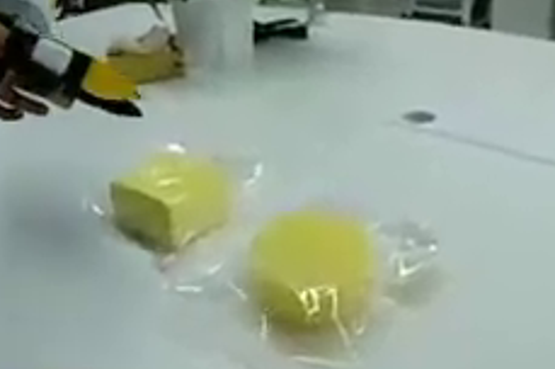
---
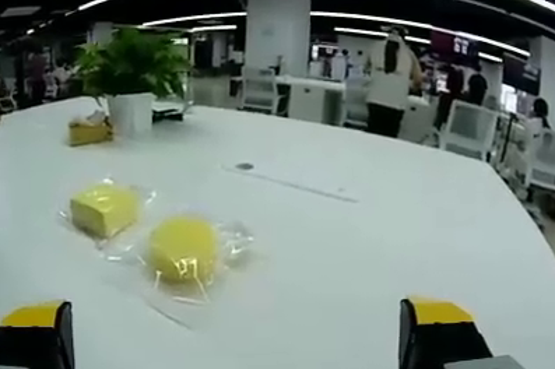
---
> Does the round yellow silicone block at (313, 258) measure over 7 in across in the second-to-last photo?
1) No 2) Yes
1
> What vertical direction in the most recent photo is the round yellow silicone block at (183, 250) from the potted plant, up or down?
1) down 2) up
1
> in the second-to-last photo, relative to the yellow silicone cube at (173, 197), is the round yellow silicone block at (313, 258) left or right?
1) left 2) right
2
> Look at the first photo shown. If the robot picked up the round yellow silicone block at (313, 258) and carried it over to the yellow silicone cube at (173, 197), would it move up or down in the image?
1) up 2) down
1
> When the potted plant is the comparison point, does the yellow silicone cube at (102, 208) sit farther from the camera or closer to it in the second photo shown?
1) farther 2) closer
2
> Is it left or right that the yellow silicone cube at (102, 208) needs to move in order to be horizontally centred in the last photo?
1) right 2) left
1
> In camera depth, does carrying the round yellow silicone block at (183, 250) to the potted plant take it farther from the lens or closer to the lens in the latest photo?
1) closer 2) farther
2
